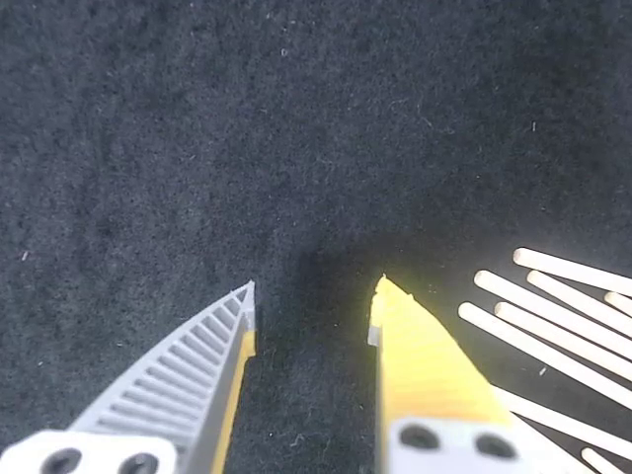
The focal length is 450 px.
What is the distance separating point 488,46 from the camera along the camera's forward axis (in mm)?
136

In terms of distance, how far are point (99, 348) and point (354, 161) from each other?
0.326ft

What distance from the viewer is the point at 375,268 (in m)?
0.143

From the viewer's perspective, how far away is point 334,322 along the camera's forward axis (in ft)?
0.475

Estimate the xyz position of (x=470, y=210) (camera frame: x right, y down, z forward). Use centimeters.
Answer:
(5.2, -0.6, 14.2)

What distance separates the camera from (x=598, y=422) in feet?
0.501

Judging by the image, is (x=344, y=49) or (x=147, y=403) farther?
(x=344, y=49)

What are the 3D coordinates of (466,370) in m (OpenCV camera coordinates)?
(0.034, 0.029, 0.094)

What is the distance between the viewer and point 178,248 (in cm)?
14.0

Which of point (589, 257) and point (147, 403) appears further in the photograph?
point (589, 257)

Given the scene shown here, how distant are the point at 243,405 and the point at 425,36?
12.8cm

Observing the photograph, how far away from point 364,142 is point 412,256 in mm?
39

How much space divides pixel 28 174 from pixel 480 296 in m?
0.145

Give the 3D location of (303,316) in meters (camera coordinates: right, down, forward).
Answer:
(0.000, 0.027, 0.144)

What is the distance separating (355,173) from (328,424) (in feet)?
0.272

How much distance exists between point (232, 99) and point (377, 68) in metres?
0.044

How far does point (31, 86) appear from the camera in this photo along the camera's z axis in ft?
0.433

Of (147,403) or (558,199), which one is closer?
(147,403)

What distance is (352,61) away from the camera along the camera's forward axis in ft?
0.440

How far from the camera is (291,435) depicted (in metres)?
0.149

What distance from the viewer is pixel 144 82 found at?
0.133m
